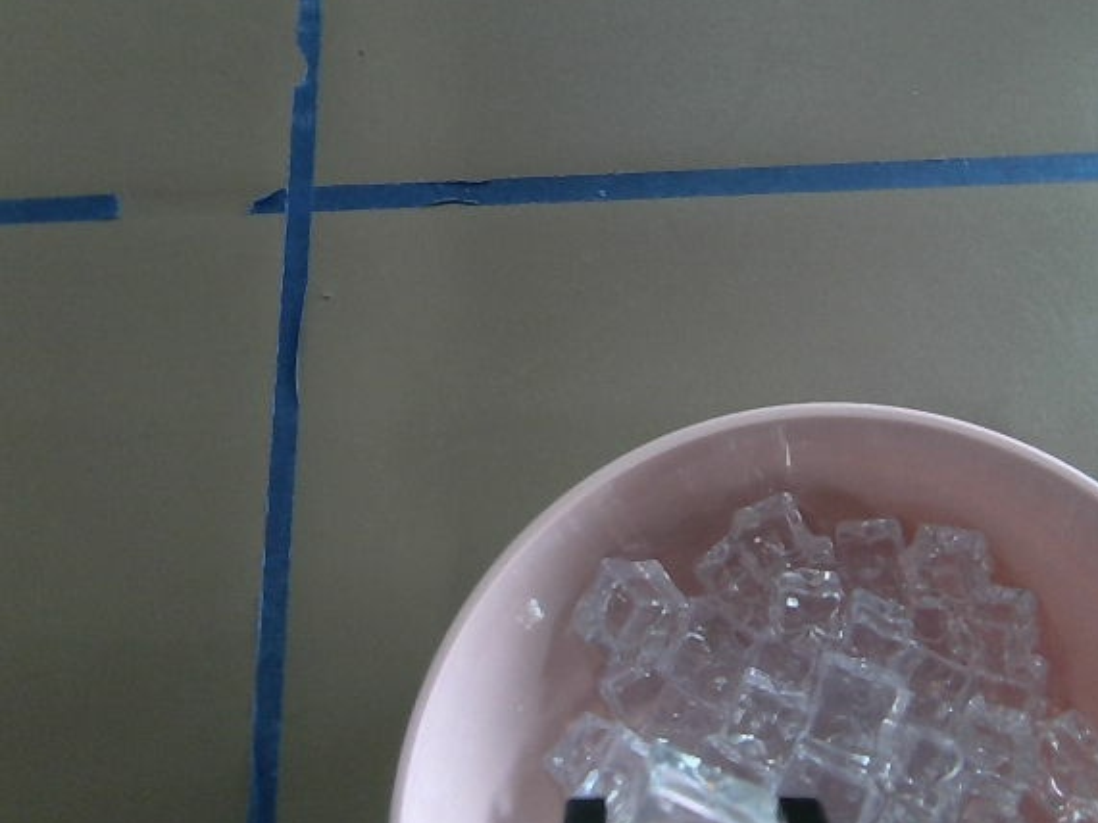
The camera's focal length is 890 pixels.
Prompt: What would you say the width of the ice located at (635, 612) is? I need it in cm. Format: JSON
Response: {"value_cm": 3.0}

